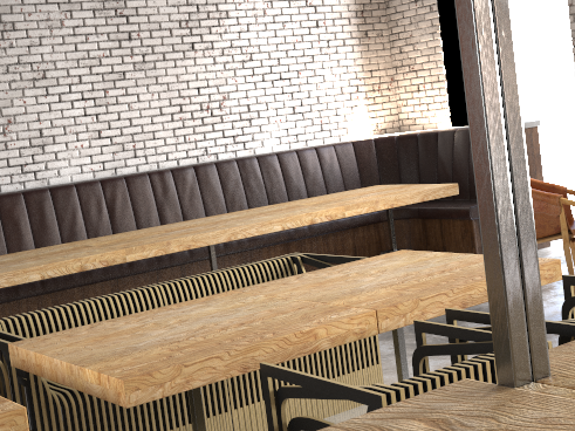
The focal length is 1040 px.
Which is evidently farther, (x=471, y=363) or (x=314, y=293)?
(x=314, y=293)

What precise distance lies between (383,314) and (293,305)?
429 mm

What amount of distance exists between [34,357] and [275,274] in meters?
1.97

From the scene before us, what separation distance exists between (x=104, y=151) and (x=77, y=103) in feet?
1.55

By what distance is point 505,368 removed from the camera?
5.25 ft

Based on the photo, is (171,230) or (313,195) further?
(313,195)

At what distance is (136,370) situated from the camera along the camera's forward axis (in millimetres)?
3275

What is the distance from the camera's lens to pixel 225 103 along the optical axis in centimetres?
966

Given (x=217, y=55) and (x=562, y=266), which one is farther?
(x=217, y=55)

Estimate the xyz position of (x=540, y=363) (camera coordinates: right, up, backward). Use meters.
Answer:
(0.39, -0.23, -1.62)

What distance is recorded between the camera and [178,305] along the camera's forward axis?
4356 mm

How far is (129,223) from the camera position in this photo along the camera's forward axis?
8.53 m

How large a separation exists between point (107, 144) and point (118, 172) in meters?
0.27

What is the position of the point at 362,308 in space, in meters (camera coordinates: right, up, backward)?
(0.27, -0.34, -3.80)

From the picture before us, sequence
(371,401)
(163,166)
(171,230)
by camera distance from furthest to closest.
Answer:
1. (163,166)
2. (171,230)
3. (371,401)

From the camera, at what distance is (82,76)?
885 centimetres

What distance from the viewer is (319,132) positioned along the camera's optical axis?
405 inches

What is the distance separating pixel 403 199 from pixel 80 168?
9.20ft

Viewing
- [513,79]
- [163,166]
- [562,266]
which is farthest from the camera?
[163,166]

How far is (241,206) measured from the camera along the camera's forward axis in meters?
9.14

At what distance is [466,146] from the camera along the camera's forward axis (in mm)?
9455

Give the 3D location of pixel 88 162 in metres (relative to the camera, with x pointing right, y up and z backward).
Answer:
(-1.70, 0.46, -8.90)

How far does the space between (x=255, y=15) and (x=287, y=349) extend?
22.2 feet
